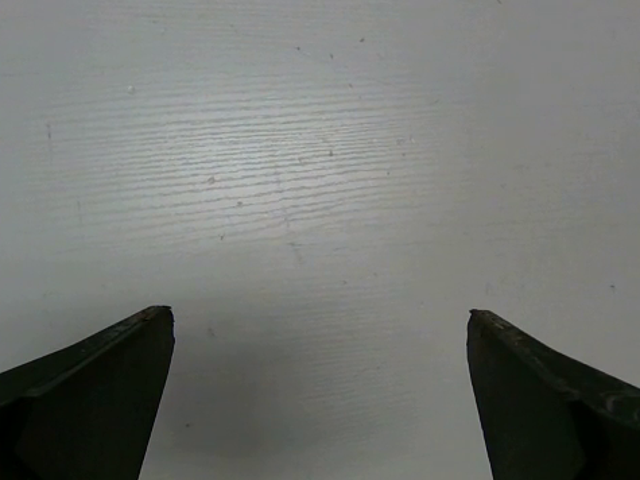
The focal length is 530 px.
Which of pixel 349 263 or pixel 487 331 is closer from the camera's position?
pixel 487 331

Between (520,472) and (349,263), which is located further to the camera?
(349,263)

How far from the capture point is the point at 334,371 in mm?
302

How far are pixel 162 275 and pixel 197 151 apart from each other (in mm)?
69

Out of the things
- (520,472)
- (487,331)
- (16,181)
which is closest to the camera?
(520,472)

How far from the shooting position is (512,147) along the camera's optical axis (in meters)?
0.321

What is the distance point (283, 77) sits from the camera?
294 mm

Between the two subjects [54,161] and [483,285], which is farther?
[483,285]

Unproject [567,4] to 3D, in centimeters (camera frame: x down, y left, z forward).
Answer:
(-14.6, -15.4, 32.7)

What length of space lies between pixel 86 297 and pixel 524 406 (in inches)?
9.41

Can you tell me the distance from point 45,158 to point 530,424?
26.1cm

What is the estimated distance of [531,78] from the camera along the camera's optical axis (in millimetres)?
322

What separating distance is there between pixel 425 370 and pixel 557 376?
0.749ft

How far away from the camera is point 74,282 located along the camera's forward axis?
276 millimetres

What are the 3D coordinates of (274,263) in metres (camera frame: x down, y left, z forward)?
(0.013, 0.025, 0.295)

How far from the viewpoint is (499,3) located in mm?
318

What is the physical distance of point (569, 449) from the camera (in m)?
0.081

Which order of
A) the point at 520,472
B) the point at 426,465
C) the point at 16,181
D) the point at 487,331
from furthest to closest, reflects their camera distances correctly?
the point at 426,465
the point at 16,181
the point at 487,331
the point at 520,472

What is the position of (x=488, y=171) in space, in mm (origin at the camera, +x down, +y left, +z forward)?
(-41, -102, 318)

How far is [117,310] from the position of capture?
0.280 metres

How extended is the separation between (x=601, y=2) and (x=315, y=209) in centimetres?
22.6

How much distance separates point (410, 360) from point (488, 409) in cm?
18.7

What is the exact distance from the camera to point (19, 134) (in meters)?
0.270
